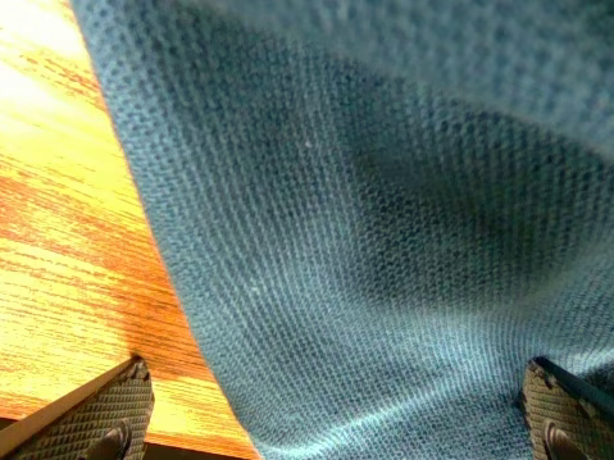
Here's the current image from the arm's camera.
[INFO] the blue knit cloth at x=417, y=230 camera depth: 6.8 cm
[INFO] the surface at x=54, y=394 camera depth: 11.1 cm
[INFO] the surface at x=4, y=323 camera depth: 8.8 cm
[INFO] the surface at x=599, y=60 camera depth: 4.6 cm
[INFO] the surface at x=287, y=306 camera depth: 7.9 cm
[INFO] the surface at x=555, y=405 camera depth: 7.7 cm
